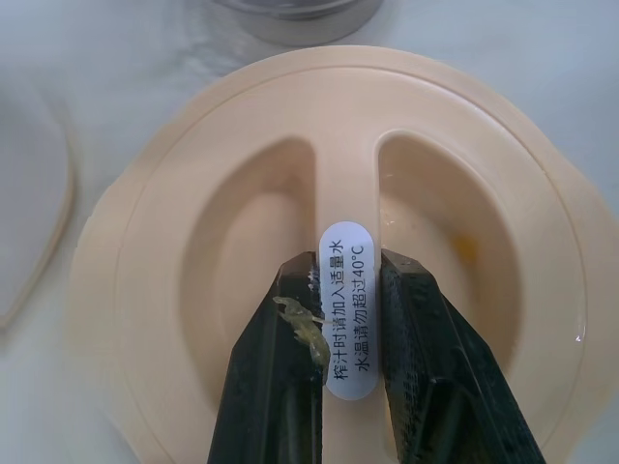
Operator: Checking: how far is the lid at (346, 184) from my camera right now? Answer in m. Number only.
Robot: 0.102
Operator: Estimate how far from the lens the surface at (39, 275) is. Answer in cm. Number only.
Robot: 13.6
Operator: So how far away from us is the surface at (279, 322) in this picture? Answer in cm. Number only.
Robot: 7.0
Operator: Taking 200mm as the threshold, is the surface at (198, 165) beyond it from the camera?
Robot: no
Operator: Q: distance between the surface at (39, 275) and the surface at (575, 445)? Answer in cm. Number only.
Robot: 17.2
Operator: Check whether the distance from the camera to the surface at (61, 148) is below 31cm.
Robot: yes
